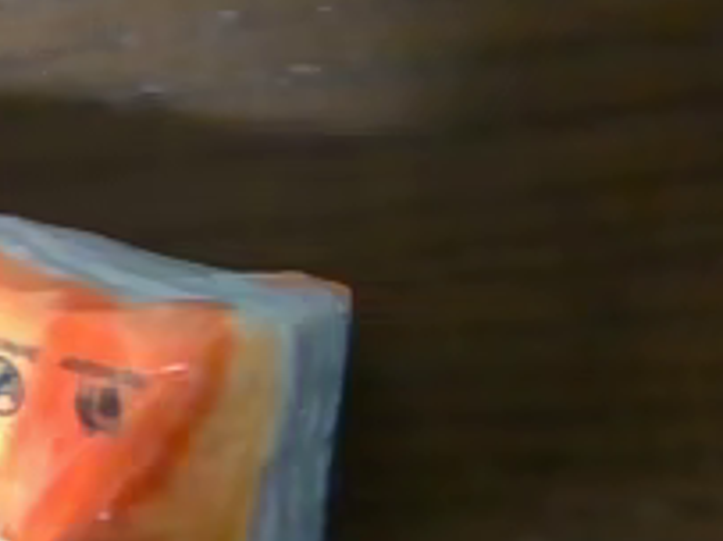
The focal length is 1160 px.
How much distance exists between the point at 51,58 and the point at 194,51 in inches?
0.57

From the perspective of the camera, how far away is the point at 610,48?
0.10 m

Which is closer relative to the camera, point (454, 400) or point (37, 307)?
point (37, 307)

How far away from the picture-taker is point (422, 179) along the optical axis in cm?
10.1

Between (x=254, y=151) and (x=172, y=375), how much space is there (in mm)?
32

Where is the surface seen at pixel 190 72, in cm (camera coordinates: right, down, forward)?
(-1.6, -1.8, 10.5)

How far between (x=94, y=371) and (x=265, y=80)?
1.42 inches

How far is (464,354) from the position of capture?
102mm

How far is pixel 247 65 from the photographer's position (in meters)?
0.10

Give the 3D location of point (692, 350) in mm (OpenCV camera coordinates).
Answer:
(25, 6, 98)

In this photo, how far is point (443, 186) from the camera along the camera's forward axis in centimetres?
10.1

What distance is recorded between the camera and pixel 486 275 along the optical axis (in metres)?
0.10

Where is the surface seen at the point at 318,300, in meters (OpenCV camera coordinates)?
(-0.004, 0.002, 0.095)

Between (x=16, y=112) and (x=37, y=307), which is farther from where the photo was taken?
(x=16, y=112)

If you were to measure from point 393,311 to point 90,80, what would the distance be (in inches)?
1.40

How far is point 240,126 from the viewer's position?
0.342ft

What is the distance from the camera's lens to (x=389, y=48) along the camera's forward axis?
10.1 centimetres

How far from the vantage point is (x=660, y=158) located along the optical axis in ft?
0.32
